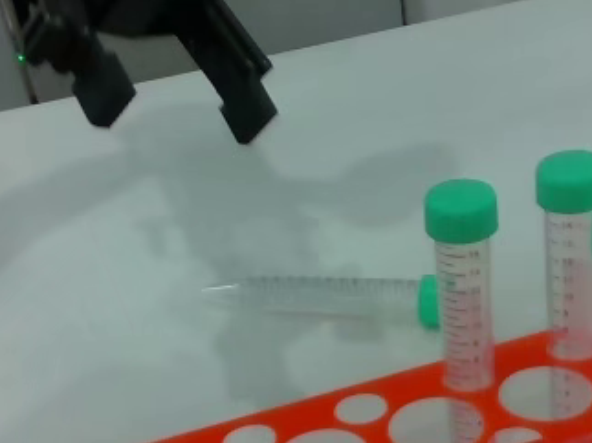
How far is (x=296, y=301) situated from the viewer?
1.729 feet

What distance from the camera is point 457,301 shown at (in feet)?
1.112

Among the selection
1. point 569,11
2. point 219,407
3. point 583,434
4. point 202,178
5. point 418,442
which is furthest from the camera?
point 569,11

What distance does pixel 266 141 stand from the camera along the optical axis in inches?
27.26

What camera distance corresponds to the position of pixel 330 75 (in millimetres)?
774

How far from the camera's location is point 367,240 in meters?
0.571

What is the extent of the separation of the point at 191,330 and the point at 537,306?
0.526 feet

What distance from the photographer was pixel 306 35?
6.884ft

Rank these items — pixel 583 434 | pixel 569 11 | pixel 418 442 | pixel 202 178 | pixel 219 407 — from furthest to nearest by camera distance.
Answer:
pixel 569 11 > pixel 202 178 > pixel 219 407 > pixel 418 442 > pixel 583 434

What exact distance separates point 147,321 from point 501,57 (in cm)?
35.4

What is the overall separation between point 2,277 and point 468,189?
328 mm

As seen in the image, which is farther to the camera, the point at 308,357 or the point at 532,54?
the point at 532,54

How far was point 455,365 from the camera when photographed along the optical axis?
35.4 centimetres

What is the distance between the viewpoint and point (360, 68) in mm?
778

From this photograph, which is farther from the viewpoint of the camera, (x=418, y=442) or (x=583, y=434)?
(x=418, y=442)

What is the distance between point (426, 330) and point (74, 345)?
0.163m

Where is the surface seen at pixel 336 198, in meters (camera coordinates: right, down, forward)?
(0.022, -0.013, 0.616)

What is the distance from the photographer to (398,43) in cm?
81.1

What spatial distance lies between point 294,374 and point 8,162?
0.313 meters

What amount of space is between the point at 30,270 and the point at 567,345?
322mm

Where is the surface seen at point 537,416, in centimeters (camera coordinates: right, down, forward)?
(8.1, 6.5, 36.5)

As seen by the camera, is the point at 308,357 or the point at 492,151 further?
the point at 492,151

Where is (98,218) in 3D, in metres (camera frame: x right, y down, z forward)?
(-0.111, -0.001, 0.628)
